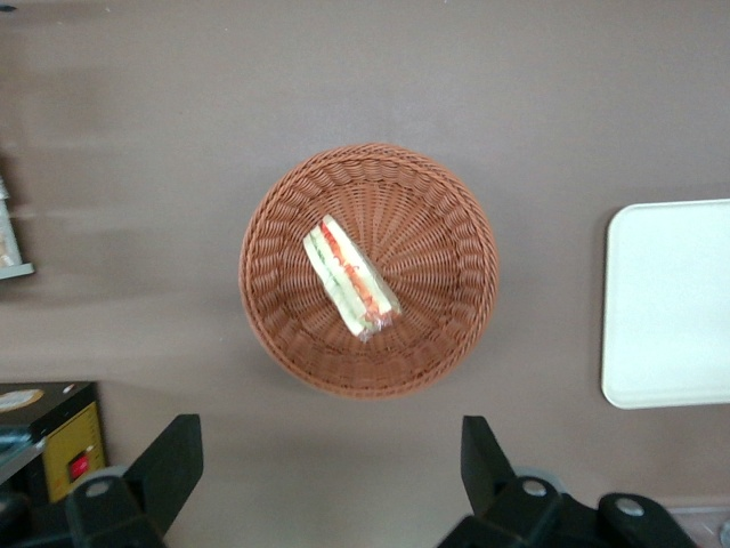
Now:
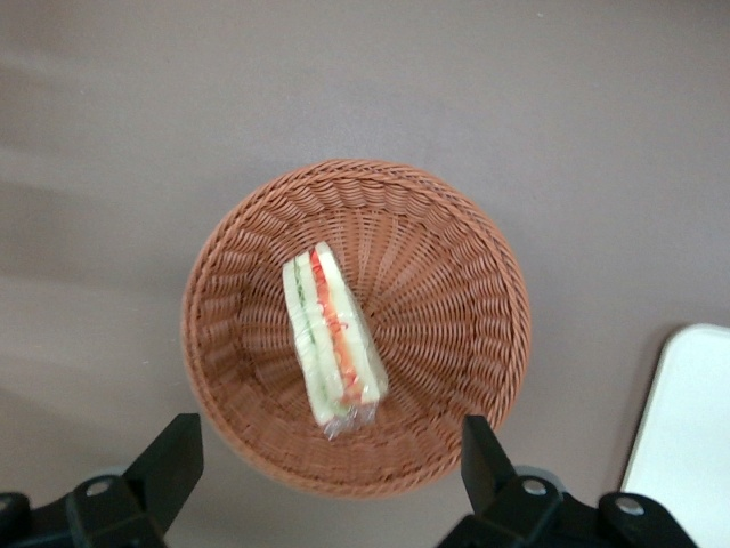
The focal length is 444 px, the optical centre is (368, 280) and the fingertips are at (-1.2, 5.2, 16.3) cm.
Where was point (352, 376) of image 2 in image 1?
[369, 298]
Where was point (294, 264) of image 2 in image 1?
[310, 236]
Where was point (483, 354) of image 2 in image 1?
[467, 269]
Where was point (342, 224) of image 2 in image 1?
[338, 198]
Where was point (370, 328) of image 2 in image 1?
[377, 269]
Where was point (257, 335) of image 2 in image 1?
[297, 297]
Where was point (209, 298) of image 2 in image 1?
[256, 276]
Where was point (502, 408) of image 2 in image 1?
[488, 303]
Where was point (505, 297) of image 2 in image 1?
[470, 220]
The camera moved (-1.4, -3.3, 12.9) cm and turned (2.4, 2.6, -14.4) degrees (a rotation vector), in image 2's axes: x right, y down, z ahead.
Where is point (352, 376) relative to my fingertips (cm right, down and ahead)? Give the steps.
Match in image 1: (369, 298)
Lens distortion: small
Corrected for the turn = (369, 298) rotated by (-2.4, -2.6, 14.4) degrees = (342, 314)
Disparity in y = 314 − 376 = -62 px
Pixels from centre = 314 − 280 = 34 px
Depth = (focal length × move down − pixels from centre × move ahead) / disparity = (444 × (-3.3) − 34 × 12.9) / (-62) = (-1465.2 − 438.6) / (-62) = -1903.8 / (-62) = 30.7 cm
Right of the camera = (x − centre x) × depth / focal length = (352 − 368) × 30.7 / 444 = -1.1 cm
Down from the camera = (y − centre y) × depth / focal length = (376 − 280) × 30.7 / 444 = 6.6 cm
From the fingertips = (right, down, depth) − fingertips = (-1.1, 6.6, 30.7) − (-1.2, 5.2, 16.3) = (0.1, 1.4, 14.4) cm
Between the fingers? no
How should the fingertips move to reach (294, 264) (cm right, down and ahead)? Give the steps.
Match in image 1: (310, 236)
Lens distortion: small
Corrected for the turn = (310, 236) rotated by (-2.4, -2.6, 14.4) degrees = (300, 239)
Disparity in y = 239 − 264 = -25 px
Pixels from centre = 239 − 280 = -41 px
Depth = (focal length × move down − pixels from centre × move ahead) / disparity = (444 × (-3.3) − (-41) × 12.9) / (-25) = (-1465.2 − (-528.9)) / (-25) = -936.3 / (-25) = 37.5 cm
Right of the camera = (x − centre x) × depth / focal length = (294 − 368) × 37.5 / 444 = -6.2 cm
Down from the camera = (y − centre y) × depth / focal length = (264 − 280) × 37.5 / 444 = -1.4 cm
From the fingertips = (right, down, depth) − fingertips = (-6.2, -1.4, 37.5) − (-1.2, 5.2, 16.3) = (-5.0, -6.6, 21.2) cm
Between the fingers? no
